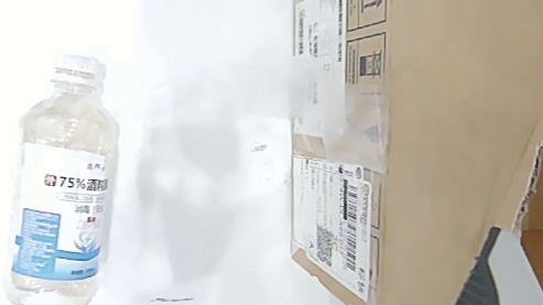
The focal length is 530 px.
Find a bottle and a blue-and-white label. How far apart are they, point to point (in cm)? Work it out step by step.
Bottle: pixel (68, 132), depth ≈ 35.3 cm
Blue-and-white label: pixel (64, 189), depth ≈ 35.3 cm
Difference in the image plane ≈ 3.9 cm
Depth difference = 35.3 − 35.3 = 0.0 cm
Straight-line distance = √(difference in the image plane² + depth difference²) = √(3.9² + 0.0²) = 3.9 cm
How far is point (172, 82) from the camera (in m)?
0.414
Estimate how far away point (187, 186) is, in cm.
43.4
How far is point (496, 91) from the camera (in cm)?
18.3
